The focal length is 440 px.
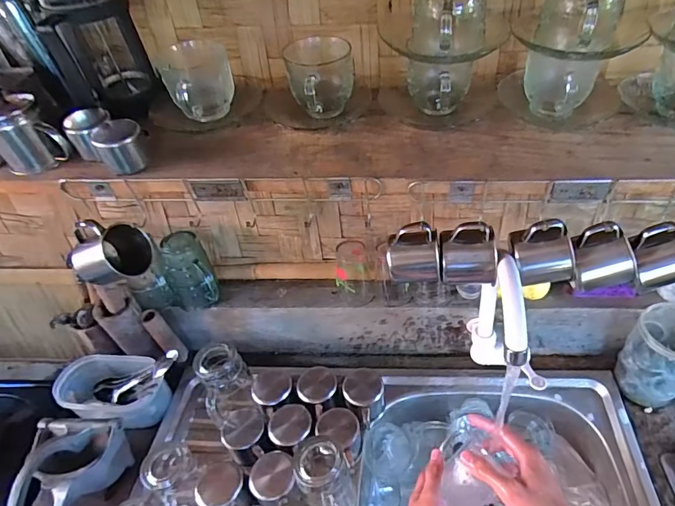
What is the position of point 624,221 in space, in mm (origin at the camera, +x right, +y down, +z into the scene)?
(455, -50, 659)

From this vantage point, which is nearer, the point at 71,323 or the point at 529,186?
the point at 529,186

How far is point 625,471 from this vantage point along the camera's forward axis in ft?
1.986

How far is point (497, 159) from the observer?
46.6 cm

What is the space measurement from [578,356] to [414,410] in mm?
310

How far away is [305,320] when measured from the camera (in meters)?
0.784

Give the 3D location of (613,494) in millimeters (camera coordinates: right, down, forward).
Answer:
(412, 361, 622)

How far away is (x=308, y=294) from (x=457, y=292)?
265 mm

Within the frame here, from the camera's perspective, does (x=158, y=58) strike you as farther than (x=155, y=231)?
No

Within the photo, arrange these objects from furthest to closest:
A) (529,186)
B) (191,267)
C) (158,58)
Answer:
(191,267) → (158,58) → (529,186)

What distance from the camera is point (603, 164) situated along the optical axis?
1.445 feet

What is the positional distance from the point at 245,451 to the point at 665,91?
0.735 metres

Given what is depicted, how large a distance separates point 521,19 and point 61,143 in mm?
555

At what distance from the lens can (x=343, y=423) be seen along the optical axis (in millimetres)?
662

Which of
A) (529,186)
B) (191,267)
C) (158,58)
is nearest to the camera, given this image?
(529,186)

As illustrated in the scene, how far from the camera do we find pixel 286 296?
0.801 meters

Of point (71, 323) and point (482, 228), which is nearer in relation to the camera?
point (482, 228)

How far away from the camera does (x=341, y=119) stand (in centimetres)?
53.7

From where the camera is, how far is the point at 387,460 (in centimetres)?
73.1

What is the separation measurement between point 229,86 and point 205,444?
571 mm

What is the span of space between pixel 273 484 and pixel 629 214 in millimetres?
669

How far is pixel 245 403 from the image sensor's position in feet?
2.442

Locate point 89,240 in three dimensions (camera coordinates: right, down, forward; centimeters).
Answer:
(-30.0, -1.5, 57.3)
